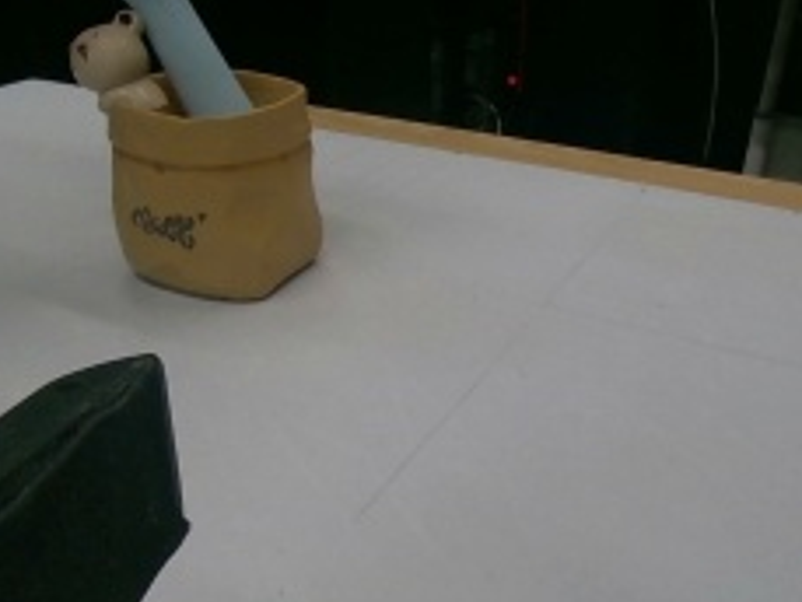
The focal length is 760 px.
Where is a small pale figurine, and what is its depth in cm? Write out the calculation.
Pixel: (106, 50)
Edge pixels: (78, 80), (148, 57)
Size in the image = sqrt((148 - 78)**2 + (80 - 57)**2) = 74 px
Actual size ~ 2.6 cm
Depth = focal length * actual size / size in the image = 760 * 2.6 / 74 = 26.7 cm
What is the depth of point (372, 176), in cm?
43.5
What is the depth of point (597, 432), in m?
0.243
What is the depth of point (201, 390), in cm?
26.2
